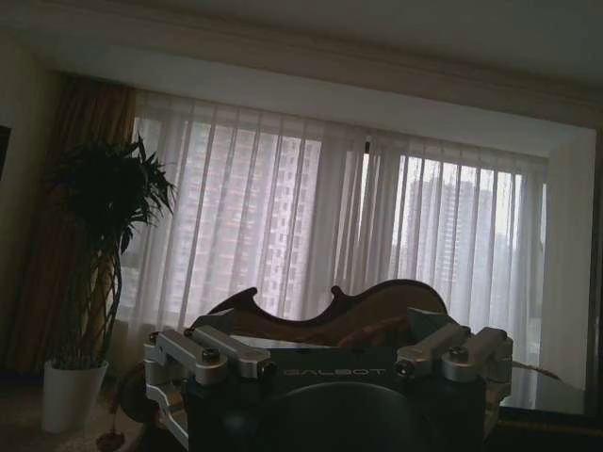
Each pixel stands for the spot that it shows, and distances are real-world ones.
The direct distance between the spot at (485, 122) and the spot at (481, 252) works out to four feet.
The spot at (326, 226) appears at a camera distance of ten feet.
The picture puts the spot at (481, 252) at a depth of eleven feet.
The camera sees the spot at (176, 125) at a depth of ten feet.
